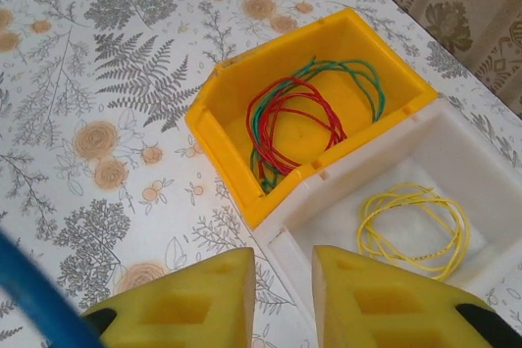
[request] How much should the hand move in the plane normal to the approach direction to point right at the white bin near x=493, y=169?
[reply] right 159mm and down 82mm
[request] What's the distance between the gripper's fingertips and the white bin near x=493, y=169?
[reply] approx. 247mm
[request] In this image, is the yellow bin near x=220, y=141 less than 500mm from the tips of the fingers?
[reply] yes
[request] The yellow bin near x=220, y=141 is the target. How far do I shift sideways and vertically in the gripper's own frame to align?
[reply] left 49mm and down 80mm
